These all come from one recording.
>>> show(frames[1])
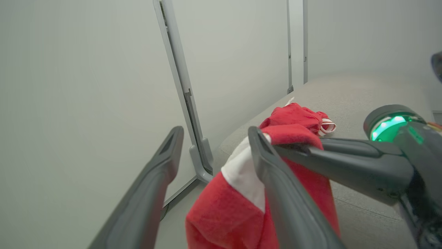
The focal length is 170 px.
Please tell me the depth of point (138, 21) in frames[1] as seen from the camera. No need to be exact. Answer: Depth: 22 in.
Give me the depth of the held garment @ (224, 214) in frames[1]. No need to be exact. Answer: That's 4 in.
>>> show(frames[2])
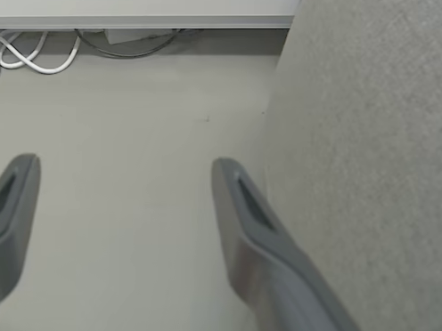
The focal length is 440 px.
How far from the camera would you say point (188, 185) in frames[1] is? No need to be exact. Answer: Its depth is about 35 in.
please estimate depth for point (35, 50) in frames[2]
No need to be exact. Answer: It's about 25 in away.
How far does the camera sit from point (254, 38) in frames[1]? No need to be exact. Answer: Roughly 40 in from the viewpoint.
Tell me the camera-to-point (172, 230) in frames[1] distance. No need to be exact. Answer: It's about 27 in away.
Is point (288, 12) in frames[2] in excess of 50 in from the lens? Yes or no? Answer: no
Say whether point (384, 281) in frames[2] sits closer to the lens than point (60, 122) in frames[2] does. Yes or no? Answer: yes
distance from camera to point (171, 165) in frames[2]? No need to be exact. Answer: That's 21 in.
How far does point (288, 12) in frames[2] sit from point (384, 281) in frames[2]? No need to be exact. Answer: ~20 in
